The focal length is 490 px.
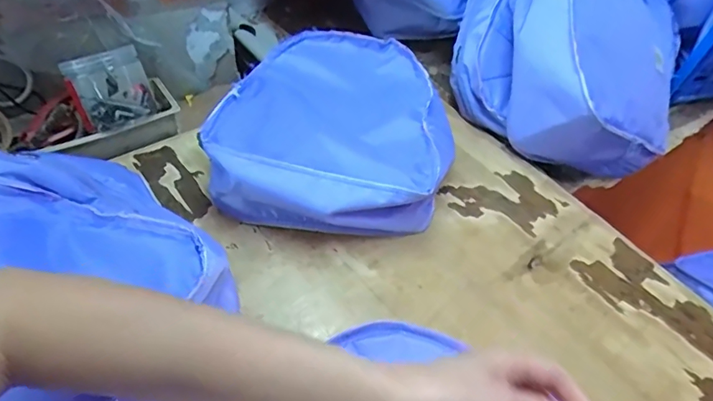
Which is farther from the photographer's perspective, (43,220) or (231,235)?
(231,235)

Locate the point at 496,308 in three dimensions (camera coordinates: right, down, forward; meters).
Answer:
(0.158, 0.123, 0.558)

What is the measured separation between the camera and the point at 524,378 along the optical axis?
30.5 cm

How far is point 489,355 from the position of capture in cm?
31.3

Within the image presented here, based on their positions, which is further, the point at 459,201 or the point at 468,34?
the point at 468,34

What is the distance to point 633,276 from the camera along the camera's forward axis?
0.602 metres

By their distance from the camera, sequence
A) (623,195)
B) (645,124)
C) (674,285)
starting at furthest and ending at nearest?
(623,195) > (645,124) > (674,285)

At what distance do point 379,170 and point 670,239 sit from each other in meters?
1.025

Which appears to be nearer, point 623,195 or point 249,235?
point 249,235

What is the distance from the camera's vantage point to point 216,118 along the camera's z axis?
0.609 m

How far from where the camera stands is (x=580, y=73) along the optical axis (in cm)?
61.3

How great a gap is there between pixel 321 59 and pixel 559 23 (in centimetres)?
34.9

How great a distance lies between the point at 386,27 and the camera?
3.301 feet

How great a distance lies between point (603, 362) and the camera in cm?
52.3

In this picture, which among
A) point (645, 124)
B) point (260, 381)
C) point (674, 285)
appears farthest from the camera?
point (645, 124)

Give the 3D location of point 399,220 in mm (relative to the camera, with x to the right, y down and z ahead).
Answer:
(52, 24, 597)

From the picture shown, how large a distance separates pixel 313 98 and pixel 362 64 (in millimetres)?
129

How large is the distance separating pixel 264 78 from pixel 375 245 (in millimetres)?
307

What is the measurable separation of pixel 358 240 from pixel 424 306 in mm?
115

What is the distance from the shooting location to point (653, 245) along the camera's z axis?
1.268 m

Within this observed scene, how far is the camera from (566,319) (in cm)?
55.3

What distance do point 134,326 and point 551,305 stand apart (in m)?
0.454

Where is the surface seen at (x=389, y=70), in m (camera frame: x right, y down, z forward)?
(0.051, -0.201, 0.760)
